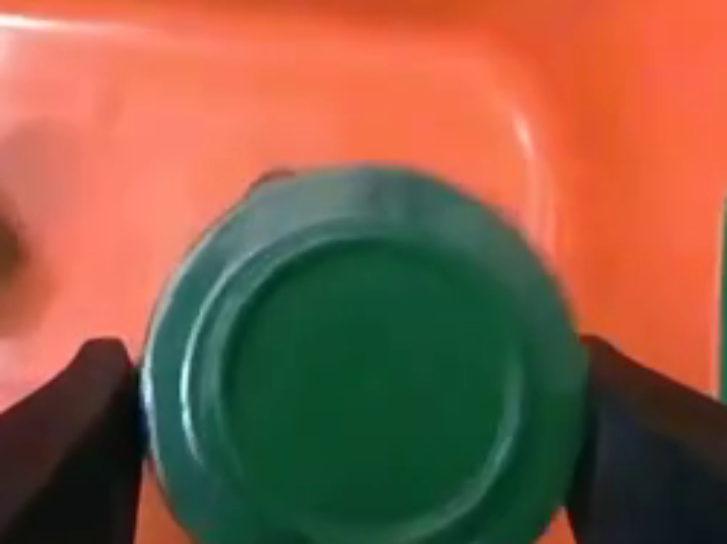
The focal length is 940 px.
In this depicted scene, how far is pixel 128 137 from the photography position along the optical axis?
20.2cm

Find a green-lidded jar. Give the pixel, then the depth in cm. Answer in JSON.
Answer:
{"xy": [357, 386], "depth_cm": 8.8}

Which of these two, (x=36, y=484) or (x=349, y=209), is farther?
(x=349, y=209)

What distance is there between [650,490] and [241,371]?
37mm

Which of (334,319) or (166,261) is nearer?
(334,319)

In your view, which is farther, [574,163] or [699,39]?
[574,163]

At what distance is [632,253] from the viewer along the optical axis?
0.192m

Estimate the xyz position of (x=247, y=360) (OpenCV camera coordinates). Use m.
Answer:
(-0.011, 0.008, 0.086)

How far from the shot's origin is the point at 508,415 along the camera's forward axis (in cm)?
9.0

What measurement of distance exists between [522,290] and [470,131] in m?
0.130

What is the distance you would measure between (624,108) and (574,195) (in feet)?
0.083

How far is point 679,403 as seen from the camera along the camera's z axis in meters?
0.089

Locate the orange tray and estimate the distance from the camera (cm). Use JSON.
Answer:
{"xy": [713, 15], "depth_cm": 16.5}

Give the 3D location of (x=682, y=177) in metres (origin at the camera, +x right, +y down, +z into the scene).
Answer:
(0.058, -0.018, 0.179)

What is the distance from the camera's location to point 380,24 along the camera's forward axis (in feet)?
0.686

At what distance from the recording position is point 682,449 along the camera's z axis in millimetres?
81

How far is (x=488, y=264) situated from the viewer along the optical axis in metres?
0.091

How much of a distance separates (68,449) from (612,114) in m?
0.151

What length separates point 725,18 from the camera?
0.163 m
